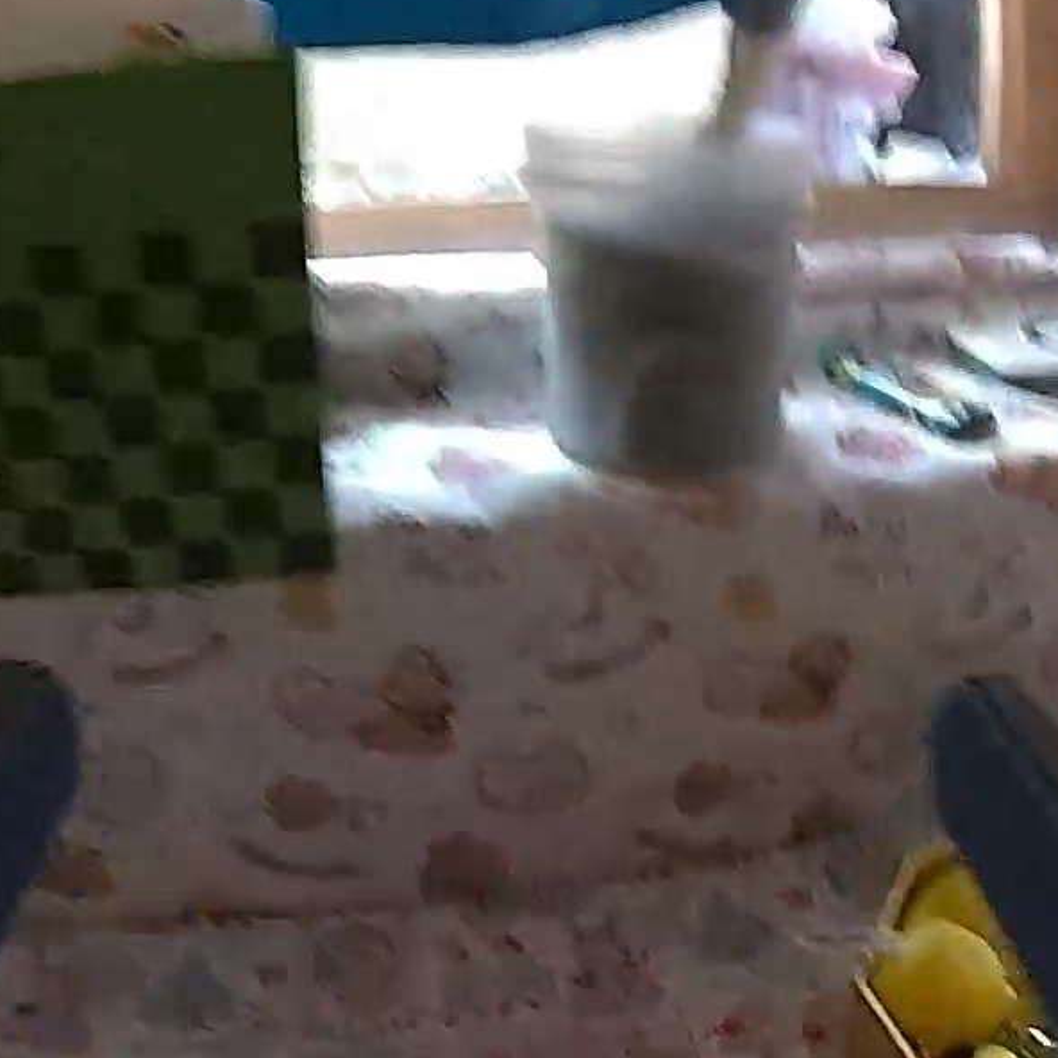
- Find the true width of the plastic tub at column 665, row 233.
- 3 inches, roughly.
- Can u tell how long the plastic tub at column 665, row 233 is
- Roughly 4 inches at its longest.
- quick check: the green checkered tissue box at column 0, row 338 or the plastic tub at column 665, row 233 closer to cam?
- the green checkered tissue box
